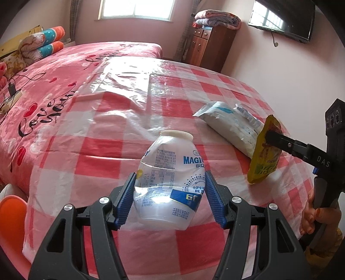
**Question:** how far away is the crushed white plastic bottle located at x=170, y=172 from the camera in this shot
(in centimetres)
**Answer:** 11.2 cm

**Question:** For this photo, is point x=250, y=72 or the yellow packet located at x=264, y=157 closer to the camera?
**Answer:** the yellow packet located at x=264, y=157

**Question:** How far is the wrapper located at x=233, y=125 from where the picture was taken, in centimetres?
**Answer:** 20.6 cm

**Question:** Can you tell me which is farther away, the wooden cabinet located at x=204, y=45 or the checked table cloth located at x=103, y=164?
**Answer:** the wooden cabinet

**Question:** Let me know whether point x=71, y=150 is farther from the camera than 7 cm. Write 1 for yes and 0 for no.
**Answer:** 1

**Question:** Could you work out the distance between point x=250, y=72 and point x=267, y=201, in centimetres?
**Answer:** 123.3 cm

